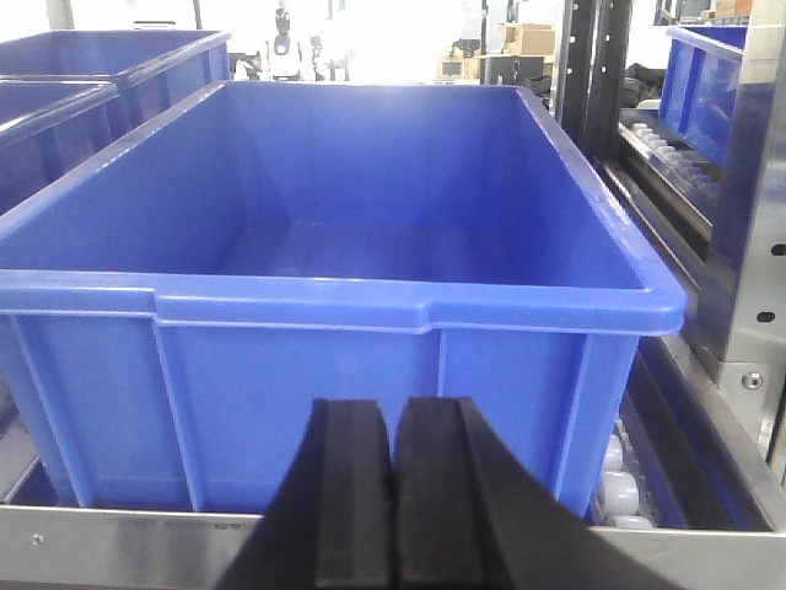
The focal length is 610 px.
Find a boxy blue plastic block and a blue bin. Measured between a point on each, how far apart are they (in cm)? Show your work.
Boxy blue plastic block: at (156, 68), depth ≈ 80.7 cm
Blue bin: at (705, 60), depth ≈ 94.2 cm
Offset across the image ≈ 79.2 cm
Depth offset = 94.2 - 80.7 = 13.5 cm
Total distance = sqrt(offset across the image^2 + depth offset^2) = sqrt(79.2^2 + 13.5^2) = 80.3 cm
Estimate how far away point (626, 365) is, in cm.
30.0
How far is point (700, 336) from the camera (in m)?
0.477
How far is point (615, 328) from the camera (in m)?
0.273
